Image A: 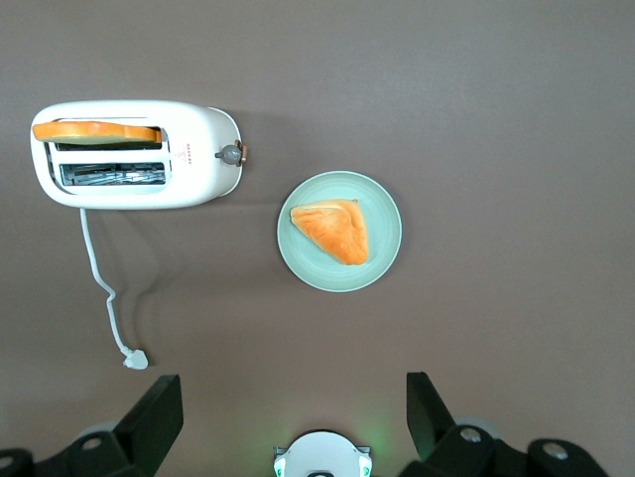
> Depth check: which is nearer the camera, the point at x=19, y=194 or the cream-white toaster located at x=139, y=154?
The cream-white toaster located at x=139, y=154, by the look of it.
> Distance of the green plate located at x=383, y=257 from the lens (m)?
Looks like 0.63 m.
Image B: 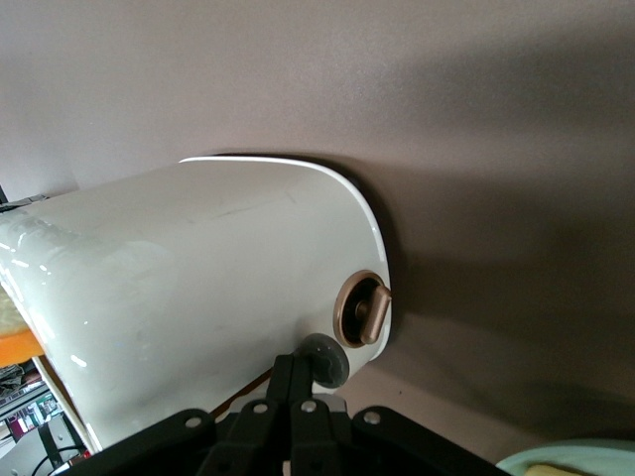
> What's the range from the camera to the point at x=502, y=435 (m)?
That's 0.22 m.
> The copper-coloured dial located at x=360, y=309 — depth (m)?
It's about 0.19 m away.
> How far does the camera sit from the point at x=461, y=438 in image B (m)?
Maybe 0.24 m.
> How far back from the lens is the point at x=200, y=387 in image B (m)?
0.14 m.
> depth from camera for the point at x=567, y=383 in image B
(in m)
0.18 m or so.
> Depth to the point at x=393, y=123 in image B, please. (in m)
About 0.19 m from the camera.
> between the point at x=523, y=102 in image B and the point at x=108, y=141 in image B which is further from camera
The point at x=108, y=141 in image B, it's more distant.
